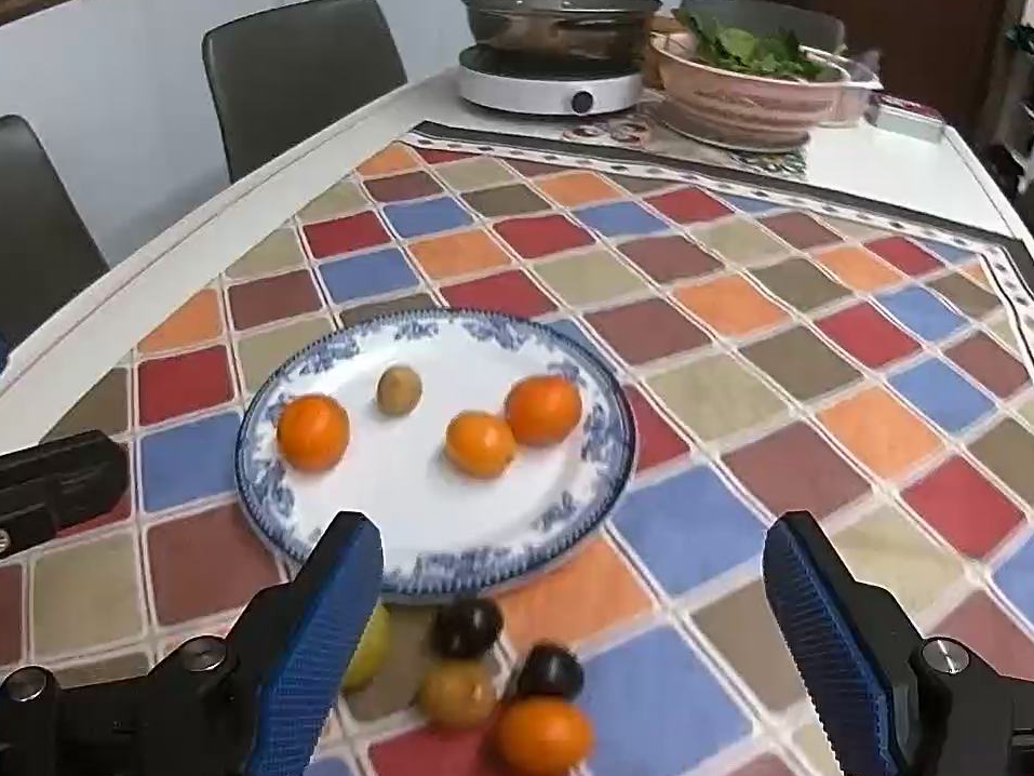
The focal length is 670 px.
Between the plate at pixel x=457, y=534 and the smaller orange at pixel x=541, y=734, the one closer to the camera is the smaller orange.
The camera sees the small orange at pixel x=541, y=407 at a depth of 34.5 cm.
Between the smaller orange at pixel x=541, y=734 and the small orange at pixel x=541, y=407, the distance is 17.2 cm.
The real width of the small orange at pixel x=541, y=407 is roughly 4.0 cm.
